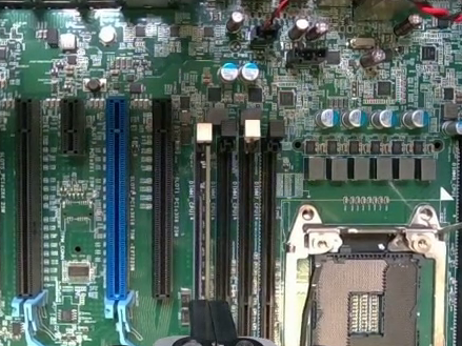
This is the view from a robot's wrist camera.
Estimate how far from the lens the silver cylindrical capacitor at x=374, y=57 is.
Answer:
7.2 inches
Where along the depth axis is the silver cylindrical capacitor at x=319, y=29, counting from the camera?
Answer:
7.1 inches
